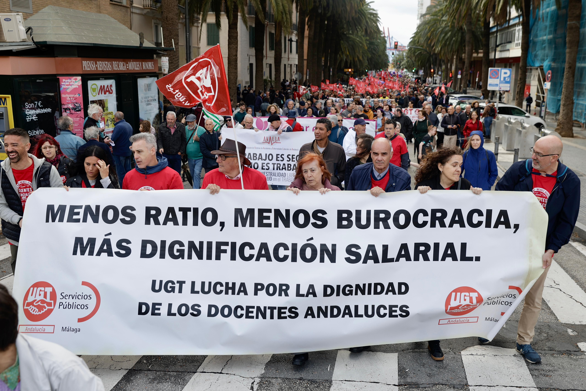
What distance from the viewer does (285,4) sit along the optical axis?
2714 centimetres

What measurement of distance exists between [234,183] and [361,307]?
178 cm

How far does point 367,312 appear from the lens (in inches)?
173

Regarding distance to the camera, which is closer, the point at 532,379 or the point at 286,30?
the point at 532,379

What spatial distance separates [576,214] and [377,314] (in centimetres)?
186

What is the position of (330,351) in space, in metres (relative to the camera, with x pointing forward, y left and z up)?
(4.81, -0.33, -1.36)

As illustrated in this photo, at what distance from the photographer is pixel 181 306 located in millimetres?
4328

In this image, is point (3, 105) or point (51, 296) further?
point (3, 105)

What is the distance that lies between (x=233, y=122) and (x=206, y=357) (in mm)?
2199

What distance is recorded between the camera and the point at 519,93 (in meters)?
32.6

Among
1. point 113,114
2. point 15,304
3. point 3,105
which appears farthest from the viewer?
point 113,114

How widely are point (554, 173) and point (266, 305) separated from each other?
104 inches

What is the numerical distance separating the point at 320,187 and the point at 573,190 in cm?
211

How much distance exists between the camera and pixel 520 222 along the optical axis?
4.54 metres

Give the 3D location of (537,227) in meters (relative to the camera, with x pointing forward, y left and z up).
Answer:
(4.53, -2.01, -0.27)

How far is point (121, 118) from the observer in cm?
1104

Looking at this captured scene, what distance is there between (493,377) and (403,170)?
1.97 meters

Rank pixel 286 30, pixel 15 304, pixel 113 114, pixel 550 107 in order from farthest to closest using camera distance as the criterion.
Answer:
1. pixel 550 107
2. pixel 286 30
3. pixel 113 114
4. pixel 15 304

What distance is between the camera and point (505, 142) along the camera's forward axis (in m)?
19.3

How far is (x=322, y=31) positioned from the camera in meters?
50.7

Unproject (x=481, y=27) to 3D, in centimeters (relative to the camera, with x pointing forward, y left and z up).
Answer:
(5975, -2046, 1825)

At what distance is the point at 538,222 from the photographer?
178 inches
